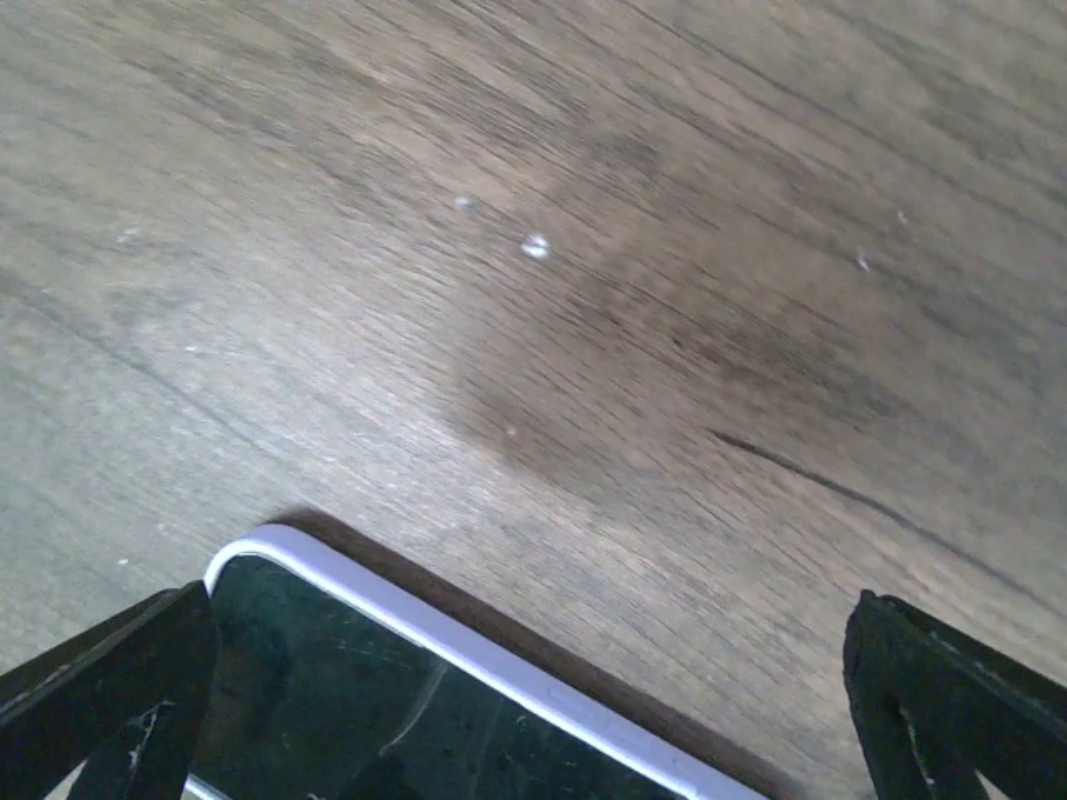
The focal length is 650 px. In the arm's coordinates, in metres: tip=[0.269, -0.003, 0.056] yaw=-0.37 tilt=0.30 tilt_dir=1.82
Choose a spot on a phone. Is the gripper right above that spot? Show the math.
Phone: at (354, 692)
Where the gripper would land: (578, 519)
Error right in the image ≈ -0.050 m
Error up in the image ≈ -0.043 m
Image right, in the arm's axes = (cos(yaw), sin(yaw)) = (cos(-0.37), sin(-0.37)) = (0.932, -0.362)
Image up, in the arm's axes = (-sin(yaw), cos(yaw)) = (0.362, 0.932)
Move = error right · image right + error up · image up = -0.050 · (0.932, -0.362) + (-0.043) · (0.362, 0.932) = (-0.062, -0.022) m
Target = tip + move = (0.269, -0.003) + (-0.062, -0.022) = (0.207, -0.025) m
Length of the move = √((-0.062)² + (-0.022)²) = 0.066 m
Lined up (within 0.02 m)? 0.066 ≥ 0.02, so no
